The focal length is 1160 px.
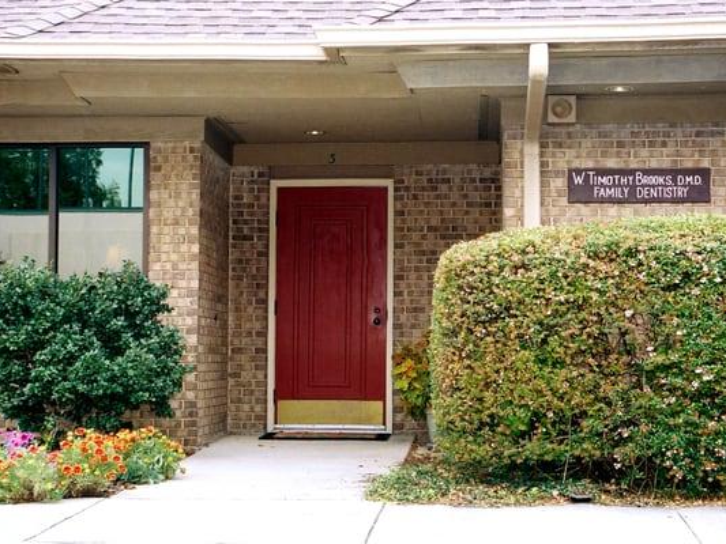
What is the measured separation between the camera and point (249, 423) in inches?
458

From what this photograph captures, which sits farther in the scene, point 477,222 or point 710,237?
point 477,222

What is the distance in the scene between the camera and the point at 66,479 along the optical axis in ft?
24.3

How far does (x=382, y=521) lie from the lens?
6633 millimetres

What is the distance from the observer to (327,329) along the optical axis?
1170 cm

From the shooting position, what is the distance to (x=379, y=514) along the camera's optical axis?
6848 millimetres

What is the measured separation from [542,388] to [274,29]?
3680mm

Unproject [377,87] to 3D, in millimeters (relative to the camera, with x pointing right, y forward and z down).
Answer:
(121, 9383, -1496)

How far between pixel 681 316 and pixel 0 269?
576cm

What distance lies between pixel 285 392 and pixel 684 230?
214 inches

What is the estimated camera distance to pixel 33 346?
9.19 metres

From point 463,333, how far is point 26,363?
12.6 feet

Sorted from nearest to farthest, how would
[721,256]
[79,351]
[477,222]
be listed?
[721,256] < [79,351] < [477,222]

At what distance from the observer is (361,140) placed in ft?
37.8

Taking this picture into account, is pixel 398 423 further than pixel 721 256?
Yes

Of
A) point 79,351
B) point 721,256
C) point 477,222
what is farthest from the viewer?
point 477,222

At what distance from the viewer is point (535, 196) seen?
29.9 feet

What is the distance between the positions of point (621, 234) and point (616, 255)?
6.1 inches

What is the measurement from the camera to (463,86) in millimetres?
8821

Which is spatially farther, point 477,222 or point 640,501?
point 477,222

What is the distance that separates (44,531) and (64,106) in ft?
15.2

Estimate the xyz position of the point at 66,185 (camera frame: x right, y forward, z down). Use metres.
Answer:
(-2.66, 10.35, -0.77)

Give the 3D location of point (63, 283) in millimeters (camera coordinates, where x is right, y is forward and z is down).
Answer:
(-2423, 9358, 94)
